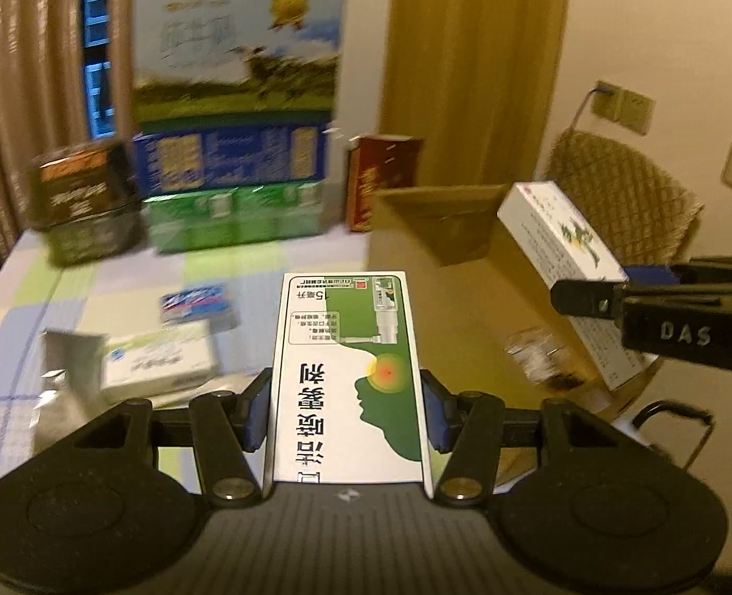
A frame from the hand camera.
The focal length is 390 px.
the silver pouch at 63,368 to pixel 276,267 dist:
12.6 in.
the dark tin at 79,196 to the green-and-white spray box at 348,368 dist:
20.1 in.
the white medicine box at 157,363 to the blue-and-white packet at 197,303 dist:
3.6 in.
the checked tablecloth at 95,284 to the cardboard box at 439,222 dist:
19.5 in.
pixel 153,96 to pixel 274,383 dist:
17.8 in.
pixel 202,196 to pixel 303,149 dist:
6.2 in.
